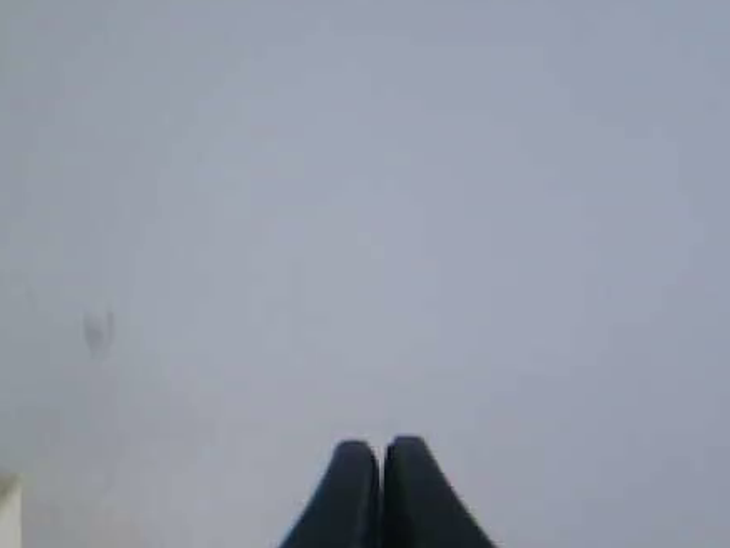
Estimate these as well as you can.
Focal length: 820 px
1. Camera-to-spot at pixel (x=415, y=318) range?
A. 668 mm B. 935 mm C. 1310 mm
A.
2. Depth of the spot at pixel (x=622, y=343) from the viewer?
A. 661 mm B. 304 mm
A.
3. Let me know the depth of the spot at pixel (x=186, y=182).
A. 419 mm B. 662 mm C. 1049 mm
B.
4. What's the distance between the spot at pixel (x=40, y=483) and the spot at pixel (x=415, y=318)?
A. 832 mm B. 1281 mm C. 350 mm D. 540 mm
C.
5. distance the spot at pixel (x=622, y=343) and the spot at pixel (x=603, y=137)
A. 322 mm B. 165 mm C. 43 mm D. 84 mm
B.
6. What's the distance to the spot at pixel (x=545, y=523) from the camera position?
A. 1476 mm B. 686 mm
B.
